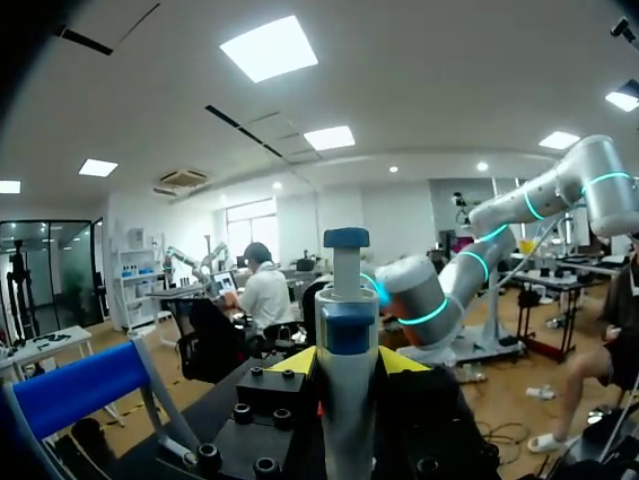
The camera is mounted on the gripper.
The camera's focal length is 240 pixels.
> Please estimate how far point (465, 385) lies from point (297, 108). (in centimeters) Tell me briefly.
As the crow flies, point (465, 385) to point (297, 108) is 302.0 cm.
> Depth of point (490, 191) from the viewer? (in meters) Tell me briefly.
The camera sees point (490, 191) at a depth of 4.589 m.
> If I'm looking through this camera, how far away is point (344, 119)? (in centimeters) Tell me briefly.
Relative to the camera, point (344, 119) sits at a depth of 259.0 cm.
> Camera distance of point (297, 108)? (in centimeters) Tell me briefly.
Relative to the camera, point (297, 108) sits at a depth of 229.8 cm.
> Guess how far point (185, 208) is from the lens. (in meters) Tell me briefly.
The z-distance from the camera to point (185, 208) is 5.156 m.
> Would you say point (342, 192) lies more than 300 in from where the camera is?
no
